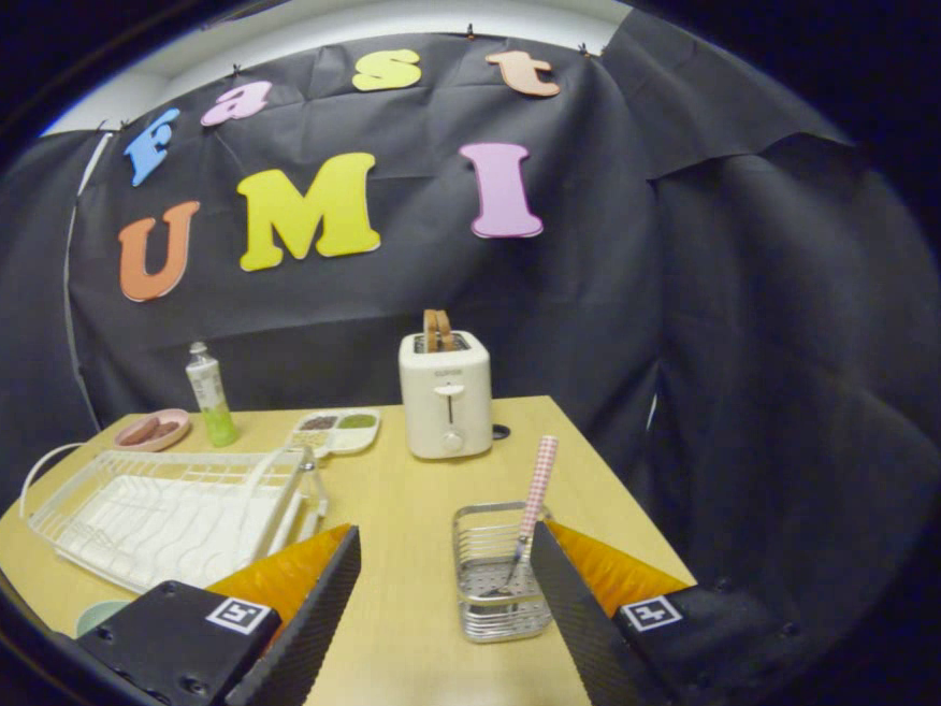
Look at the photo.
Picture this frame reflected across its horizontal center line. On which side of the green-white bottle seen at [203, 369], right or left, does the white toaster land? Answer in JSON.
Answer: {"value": "right"}
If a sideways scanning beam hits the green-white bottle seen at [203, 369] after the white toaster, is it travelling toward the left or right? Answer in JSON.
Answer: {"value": "left"}
